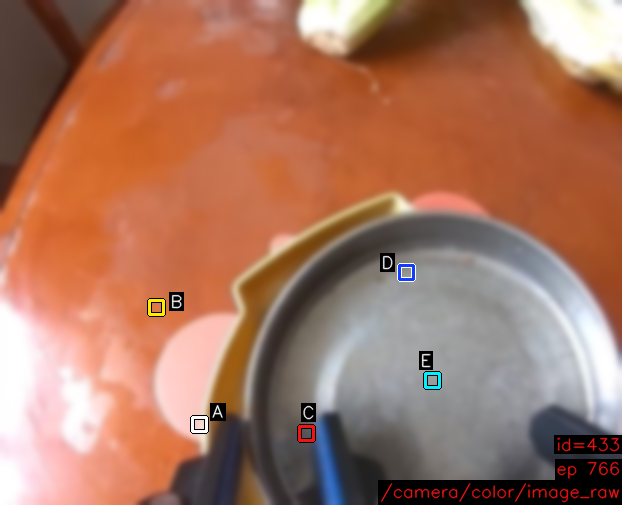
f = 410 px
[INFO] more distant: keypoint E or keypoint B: Keypoint B
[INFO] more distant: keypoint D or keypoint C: Keypoint D
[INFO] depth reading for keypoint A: 12.5 cm
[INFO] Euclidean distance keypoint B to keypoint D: 10.6 cm
